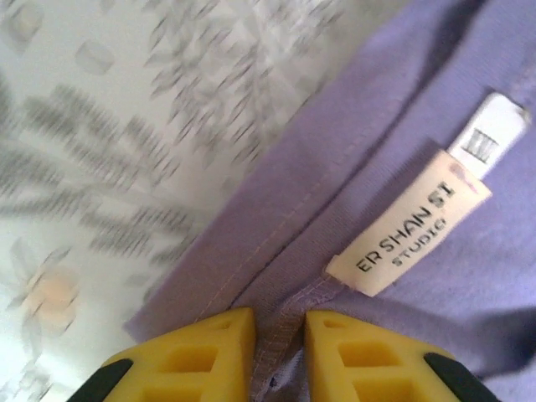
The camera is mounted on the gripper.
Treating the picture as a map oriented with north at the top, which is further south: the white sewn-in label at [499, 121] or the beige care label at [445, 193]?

the beige care label

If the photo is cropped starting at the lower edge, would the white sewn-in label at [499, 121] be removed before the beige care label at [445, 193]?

no

